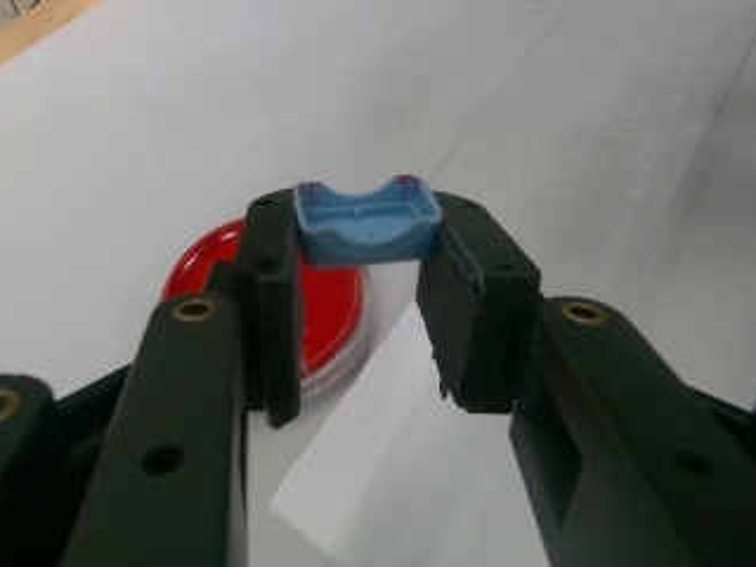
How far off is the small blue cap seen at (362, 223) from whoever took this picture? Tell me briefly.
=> The small blue cap seen at (362, 223) has a depth from the camera of 3.3 in.
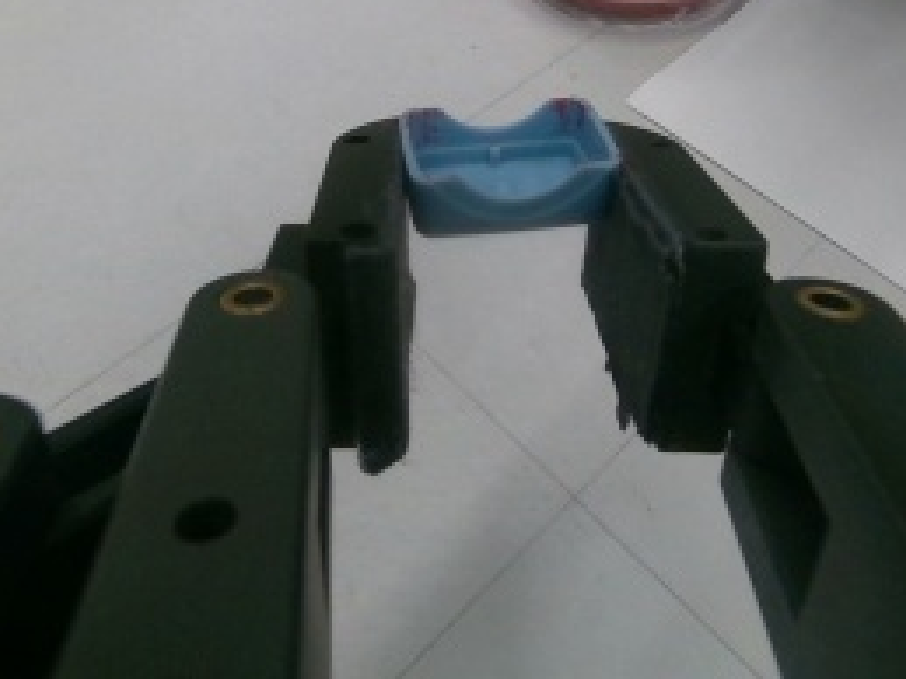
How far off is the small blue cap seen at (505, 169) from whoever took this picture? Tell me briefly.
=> The small blue cap seen at (505, 169) has a depth from the camera of 3.4 in.
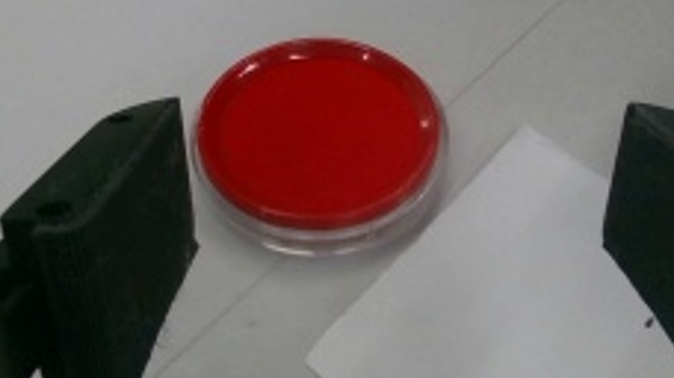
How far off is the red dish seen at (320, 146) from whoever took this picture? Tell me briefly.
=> The red dish seen at (320, 146) has a depth from the camera of 7.8 in.
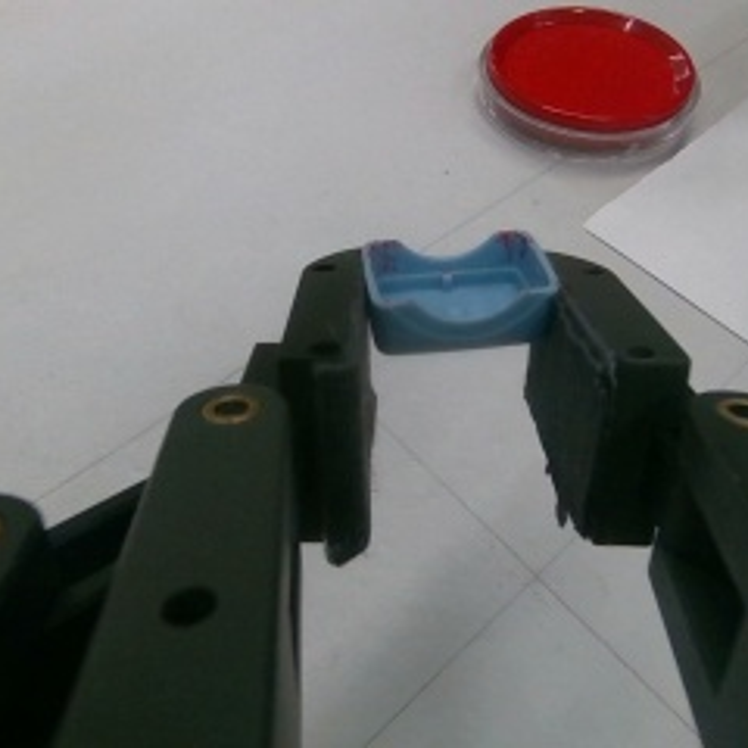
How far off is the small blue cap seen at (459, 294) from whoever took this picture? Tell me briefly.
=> The small blue cap seen at (459, 294) has a depth from the camera of 3.4 in.
